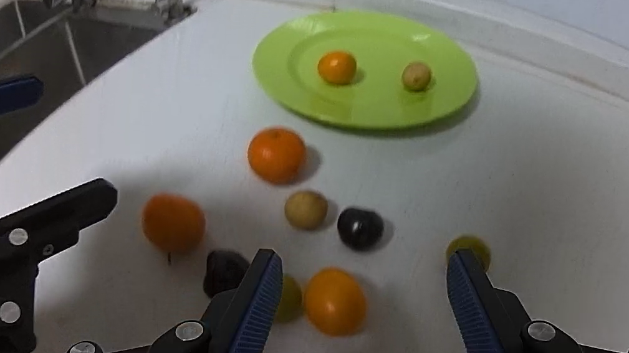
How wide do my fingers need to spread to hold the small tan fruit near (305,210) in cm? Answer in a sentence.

The real-world width of the small tan fruit near (305,210) is close to 2.6 centimeters.

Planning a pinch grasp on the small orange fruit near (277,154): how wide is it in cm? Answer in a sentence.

The estimated width of the small orange fruit near (277,154) is 3.9 centimeters.

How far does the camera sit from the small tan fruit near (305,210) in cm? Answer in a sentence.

Measured from the camera, the small tan fruit near (305,210) is 22.5 centimeters away.

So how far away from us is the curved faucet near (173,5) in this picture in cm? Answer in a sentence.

The curved faucet near (173,5) is at a depth of 46.0 centimeters.

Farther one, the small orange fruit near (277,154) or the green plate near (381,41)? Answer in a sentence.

Between the green plate near (381,41) and the small orange fruit near (277,154), the one that lies farther from the camera is the green plate.

